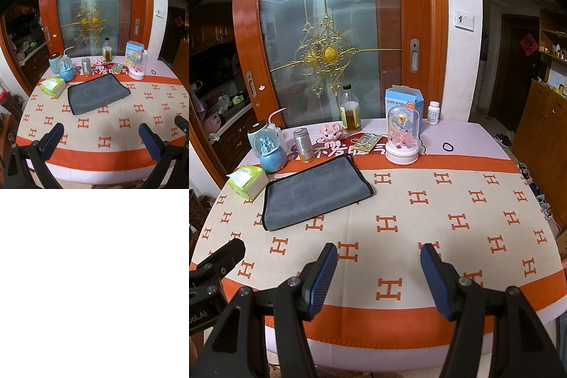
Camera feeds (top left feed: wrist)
Operator: how long the towel at [96, 93] is?
Robot: Approximately 11.6 inches
